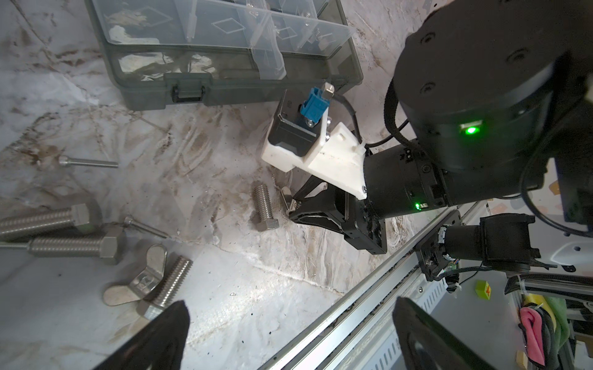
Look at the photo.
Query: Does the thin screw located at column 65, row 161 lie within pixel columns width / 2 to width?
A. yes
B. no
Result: B. no
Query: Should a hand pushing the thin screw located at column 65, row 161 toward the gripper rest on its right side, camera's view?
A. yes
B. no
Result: B. no
